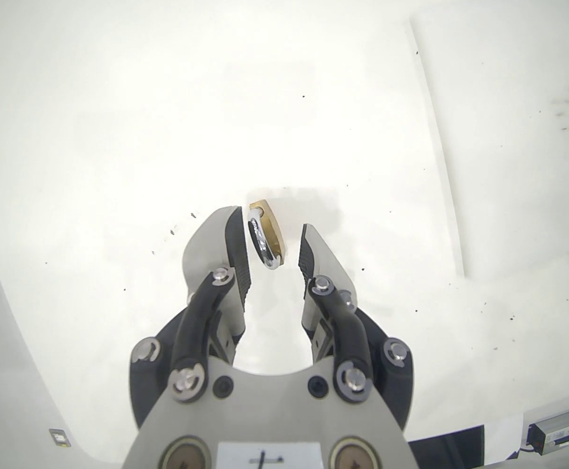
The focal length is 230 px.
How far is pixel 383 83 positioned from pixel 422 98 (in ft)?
0.097

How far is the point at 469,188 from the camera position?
16.5 cm

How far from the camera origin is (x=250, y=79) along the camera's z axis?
0.525 feet

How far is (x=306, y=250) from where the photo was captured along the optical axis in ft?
0.396

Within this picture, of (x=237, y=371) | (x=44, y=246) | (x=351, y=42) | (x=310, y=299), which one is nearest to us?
(x=237, y=371)

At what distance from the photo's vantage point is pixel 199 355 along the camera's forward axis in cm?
6.5

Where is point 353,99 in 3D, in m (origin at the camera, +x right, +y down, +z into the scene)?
(0.050, -0.097, 0.159)

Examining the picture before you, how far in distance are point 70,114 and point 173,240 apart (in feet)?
0.449

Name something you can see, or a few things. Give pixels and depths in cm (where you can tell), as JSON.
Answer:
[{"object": "white table", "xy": [123, 99], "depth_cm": 16.6}, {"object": "small brass padlock", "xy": [267, 237]}]

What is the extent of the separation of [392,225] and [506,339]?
0.147 m

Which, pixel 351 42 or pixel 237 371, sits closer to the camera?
pixel 237 371

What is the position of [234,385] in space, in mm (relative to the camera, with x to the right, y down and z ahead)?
(-14, 41, 60)

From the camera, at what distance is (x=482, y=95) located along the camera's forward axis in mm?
153

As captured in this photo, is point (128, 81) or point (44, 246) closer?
point (128, 81)

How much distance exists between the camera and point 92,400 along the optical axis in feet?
0.723

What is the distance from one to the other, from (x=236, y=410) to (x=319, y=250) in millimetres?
77

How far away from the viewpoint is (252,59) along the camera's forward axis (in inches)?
6.20

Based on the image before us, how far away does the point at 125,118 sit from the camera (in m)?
0.168
